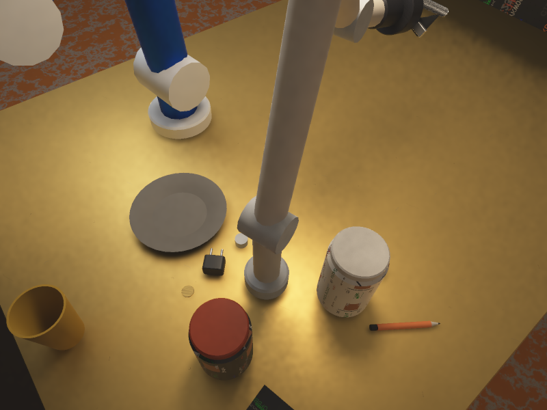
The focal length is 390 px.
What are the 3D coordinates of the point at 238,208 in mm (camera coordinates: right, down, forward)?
(-68, 7, 759)

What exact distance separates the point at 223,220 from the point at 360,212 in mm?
270

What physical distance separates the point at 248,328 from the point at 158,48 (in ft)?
1.71

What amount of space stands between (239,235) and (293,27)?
0.44m

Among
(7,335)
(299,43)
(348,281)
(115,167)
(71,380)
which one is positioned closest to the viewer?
(299,43)

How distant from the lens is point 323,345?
2.006 feet

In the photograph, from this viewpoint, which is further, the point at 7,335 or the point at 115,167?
the point at 7,335

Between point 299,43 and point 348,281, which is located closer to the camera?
point 299,43

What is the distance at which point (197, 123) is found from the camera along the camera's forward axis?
33.39 inches

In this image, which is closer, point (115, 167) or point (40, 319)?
point (40, 319)

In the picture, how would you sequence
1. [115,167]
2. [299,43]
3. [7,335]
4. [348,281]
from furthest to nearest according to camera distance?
[7,335] > [115,167] > [348,281] > [299,43]

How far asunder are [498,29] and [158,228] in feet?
3.79

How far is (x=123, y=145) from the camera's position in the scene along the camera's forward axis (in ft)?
2.78

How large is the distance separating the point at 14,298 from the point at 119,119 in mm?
443

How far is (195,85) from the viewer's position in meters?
0.79

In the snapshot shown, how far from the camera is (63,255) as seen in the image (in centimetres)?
68.9

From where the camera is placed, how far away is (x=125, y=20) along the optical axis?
2239mm

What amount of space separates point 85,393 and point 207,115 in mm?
577

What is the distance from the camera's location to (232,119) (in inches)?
35.60

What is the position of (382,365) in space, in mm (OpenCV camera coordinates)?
(169, 249, 596)

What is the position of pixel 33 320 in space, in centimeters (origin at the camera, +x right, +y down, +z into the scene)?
(-35.5, 17.1, 57.1)

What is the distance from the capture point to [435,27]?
3.807 ft

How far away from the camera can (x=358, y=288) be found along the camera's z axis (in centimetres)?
53.5
